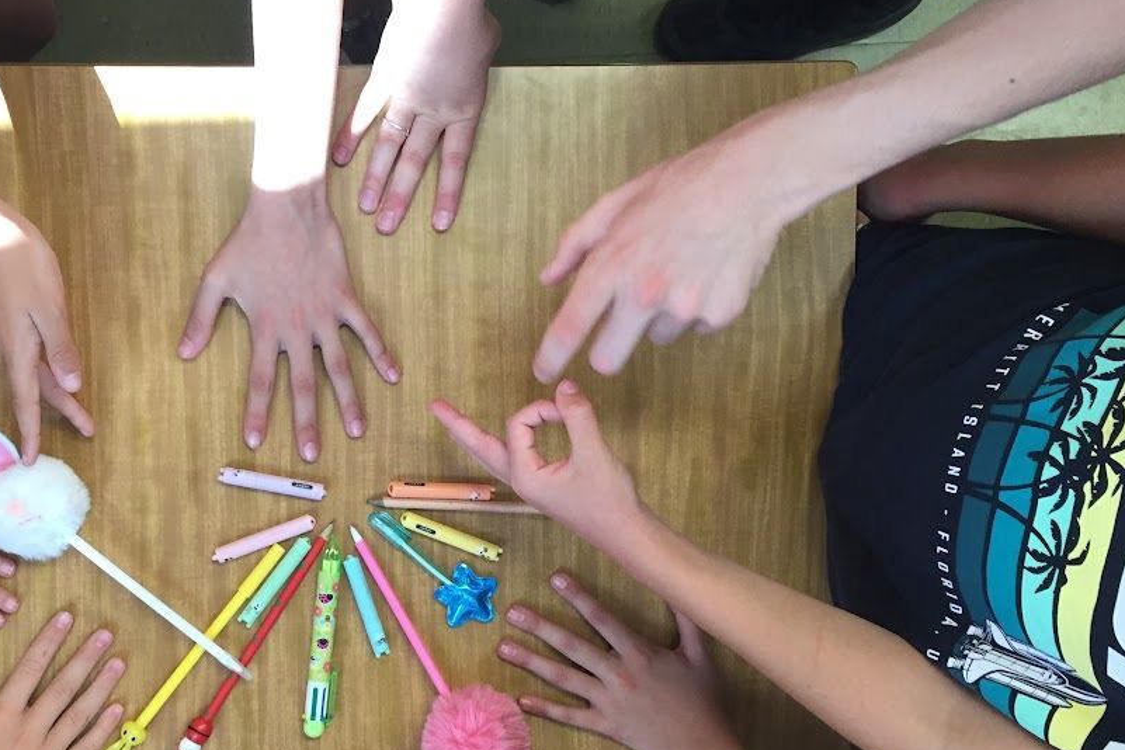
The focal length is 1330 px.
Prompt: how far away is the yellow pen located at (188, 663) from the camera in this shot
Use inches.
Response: roughly 32.4 in

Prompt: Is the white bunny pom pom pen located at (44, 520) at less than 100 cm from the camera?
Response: yes

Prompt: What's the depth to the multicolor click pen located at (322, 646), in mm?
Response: roughly 820 mm

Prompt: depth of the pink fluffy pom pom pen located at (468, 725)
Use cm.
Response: roughly 80.4 cm

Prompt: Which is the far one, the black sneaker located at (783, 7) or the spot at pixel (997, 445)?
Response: the black sneaker located at (783, 7)

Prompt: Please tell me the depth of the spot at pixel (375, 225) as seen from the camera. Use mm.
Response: roughly 825 mm

